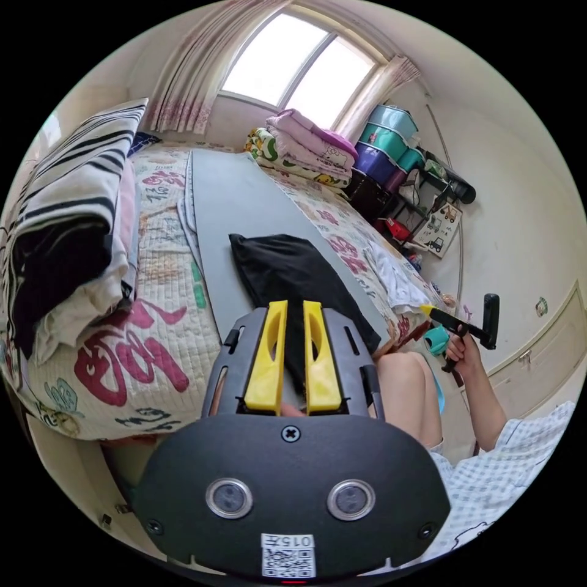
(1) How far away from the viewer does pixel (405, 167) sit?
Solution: 144.3 centimetres
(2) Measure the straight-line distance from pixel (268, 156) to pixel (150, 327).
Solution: 137.8 centimetres
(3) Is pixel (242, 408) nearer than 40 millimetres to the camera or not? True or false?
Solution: false
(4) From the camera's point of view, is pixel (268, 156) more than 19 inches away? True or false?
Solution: true
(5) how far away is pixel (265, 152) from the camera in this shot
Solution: 99.4 centimetres
